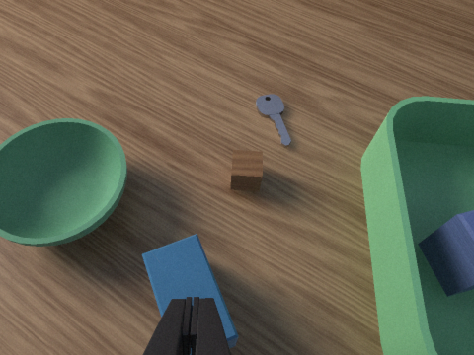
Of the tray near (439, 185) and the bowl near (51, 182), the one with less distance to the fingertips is the bowl.
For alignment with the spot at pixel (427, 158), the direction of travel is right.
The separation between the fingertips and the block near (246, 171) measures 98 millimeters.
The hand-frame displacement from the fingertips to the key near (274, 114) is 51 millimeters to the right, 59 millimeters up and 140 millimeters forward.
